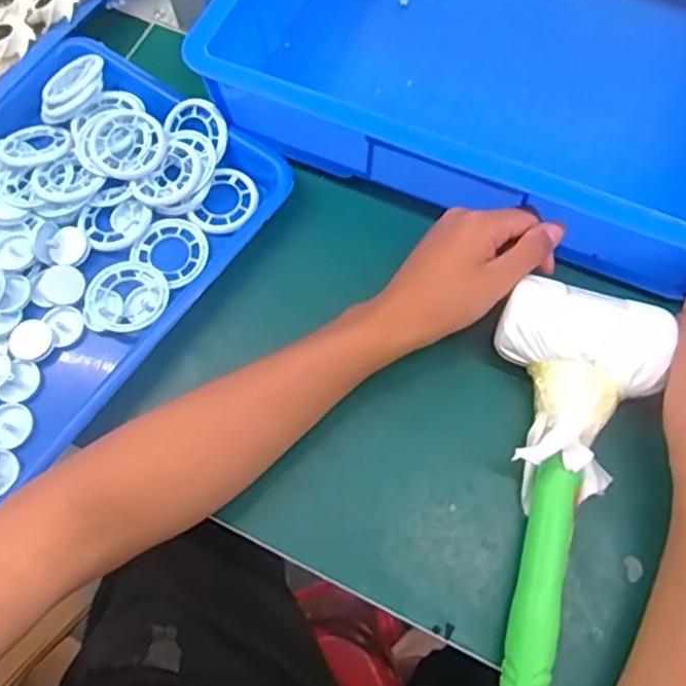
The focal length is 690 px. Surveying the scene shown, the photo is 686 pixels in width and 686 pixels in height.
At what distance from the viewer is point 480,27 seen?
59.5 centimetres

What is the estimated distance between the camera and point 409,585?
445 mm

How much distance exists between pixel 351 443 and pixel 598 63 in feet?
1.281

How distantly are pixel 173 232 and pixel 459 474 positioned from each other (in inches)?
11.00

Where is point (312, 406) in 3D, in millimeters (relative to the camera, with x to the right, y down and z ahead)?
(-19, 40, 446)

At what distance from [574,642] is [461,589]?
0.075 metres

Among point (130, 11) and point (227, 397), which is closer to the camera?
point (227, 397)

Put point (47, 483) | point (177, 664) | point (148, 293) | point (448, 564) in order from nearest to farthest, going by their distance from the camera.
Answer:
point (47, 483)
point (448, 564)
point (148, 293)
point (177, 664)

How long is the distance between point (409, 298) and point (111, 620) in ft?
1.333

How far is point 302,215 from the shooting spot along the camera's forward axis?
542 mm

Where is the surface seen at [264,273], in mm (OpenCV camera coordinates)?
(-60, -55, 534)

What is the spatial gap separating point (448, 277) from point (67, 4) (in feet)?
1.365

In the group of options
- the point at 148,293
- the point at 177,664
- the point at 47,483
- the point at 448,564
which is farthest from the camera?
the point at 177,664

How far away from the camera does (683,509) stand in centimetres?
40.2

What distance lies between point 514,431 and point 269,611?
283mm

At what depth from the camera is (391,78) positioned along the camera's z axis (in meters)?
0.575

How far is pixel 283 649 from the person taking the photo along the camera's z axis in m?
0.597

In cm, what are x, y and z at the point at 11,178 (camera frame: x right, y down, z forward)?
(-25.9, -13.0, 53.8)

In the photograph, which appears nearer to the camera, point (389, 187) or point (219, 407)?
point (219, 407)

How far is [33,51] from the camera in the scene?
565 mm

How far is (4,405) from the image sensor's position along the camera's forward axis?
489 millimetres

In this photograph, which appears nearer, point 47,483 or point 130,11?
point 47,483

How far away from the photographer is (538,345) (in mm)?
445
